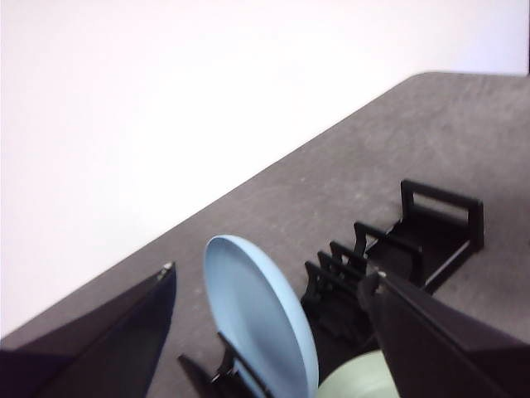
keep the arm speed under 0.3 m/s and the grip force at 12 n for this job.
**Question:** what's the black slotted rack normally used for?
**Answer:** holding dishes while they dry

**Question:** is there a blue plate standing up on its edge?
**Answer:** yes, a pale blue plate is standing upright.

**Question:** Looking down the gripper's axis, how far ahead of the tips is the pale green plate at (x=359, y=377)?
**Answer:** 20.1 cm

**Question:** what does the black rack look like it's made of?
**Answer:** it looks like it's made of plastic or coated metal.

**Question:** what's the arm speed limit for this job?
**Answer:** 0.3 m/s

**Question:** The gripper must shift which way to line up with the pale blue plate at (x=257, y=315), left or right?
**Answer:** left

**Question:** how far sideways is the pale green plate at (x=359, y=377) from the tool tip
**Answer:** 9.6 cm to the right

